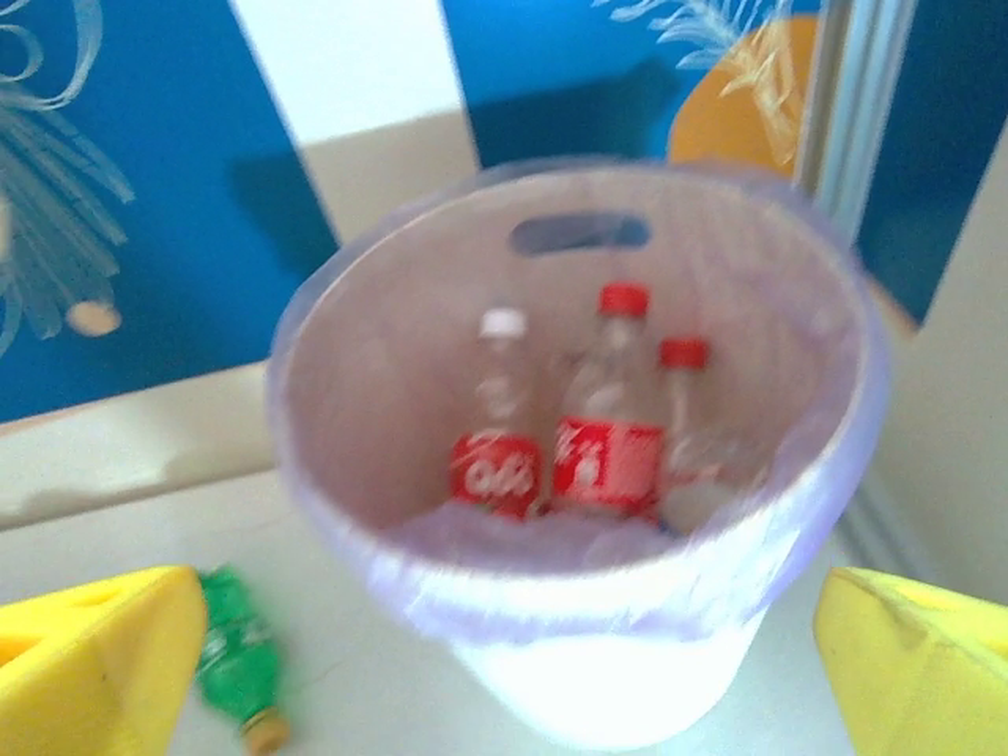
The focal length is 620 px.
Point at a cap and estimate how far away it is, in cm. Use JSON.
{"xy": [624, 298], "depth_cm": 37.0}
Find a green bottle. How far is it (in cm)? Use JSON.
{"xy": [240, 660], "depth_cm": 46.0}
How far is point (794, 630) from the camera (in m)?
0.449
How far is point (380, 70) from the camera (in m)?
0.412
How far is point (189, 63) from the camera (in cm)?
39.6
